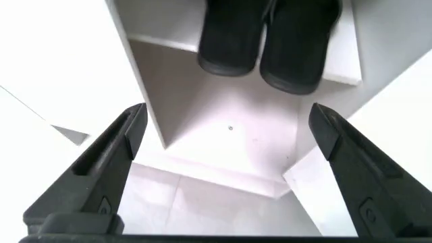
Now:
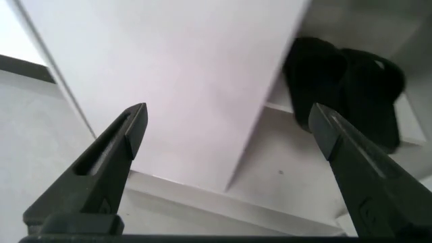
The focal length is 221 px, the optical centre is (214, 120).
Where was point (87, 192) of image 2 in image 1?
on the gripper
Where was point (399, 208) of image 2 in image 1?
on the gripper
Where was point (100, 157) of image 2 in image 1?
on the gripper
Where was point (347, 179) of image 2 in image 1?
on the gripper
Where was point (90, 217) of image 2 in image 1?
on the gripper
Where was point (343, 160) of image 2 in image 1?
on the gripper
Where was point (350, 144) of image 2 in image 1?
on the gripper
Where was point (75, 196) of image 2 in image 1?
on the gripper
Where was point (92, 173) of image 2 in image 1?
on the gripper
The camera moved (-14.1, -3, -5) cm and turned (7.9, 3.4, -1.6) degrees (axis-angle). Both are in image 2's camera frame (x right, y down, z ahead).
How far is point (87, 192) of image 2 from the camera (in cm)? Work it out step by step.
Same point in image 1: it moves with the camera, so can't triangulate
Depth ~ 6.9 cm
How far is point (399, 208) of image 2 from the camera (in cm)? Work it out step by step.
Same point in image 1: it moves with the camera, so can't triangulate
Depth ~ 6.5 cm
